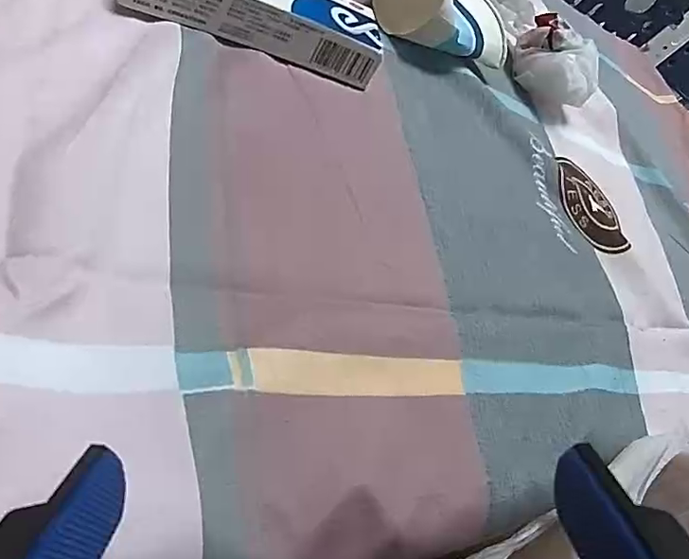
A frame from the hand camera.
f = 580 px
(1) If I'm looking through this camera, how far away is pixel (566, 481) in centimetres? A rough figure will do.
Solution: 11 cm.
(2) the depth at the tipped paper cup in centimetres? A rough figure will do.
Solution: 31 cm.
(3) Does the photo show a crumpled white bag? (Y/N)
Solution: Y.
